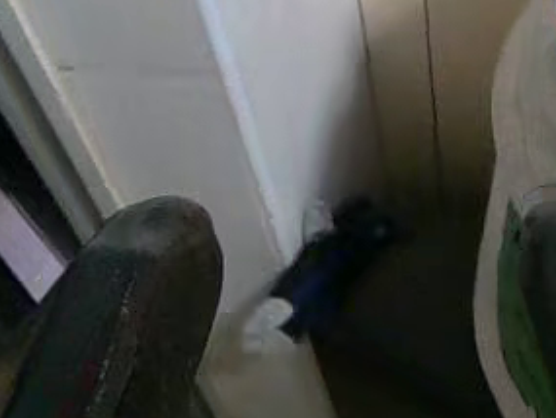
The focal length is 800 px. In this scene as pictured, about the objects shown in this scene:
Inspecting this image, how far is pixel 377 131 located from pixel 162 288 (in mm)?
711

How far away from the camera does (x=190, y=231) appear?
9.0cm

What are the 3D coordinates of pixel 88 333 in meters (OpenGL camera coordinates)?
(-0.016, -0.010, -0.067)

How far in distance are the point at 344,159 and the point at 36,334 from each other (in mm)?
632

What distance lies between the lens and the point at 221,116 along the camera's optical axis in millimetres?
502

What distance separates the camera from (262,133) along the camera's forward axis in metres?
0.53

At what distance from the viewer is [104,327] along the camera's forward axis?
6.8cm

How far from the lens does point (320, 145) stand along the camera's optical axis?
2.088 ft

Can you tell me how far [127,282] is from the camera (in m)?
0.07

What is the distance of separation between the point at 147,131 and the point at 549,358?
18.26 inches

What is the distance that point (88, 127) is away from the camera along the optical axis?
1.812 ft

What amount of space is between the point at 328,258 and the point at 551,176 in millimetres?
270

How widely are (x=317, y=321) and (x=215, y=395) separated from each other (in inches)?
12.44

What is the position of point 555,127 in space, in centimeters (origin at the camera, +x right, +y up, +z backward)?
(11.9, 3.4, -33.0)

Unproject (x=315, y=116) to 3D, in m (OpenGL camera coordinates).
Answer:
(0.030, 0.071, -0.613)

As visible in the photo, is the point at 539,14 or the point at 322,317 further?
the point at 322,317

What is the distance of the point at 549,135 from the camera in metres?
0.34

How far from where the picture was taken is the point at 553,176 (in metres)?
0.34

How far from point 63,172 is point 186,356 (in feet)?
1.73
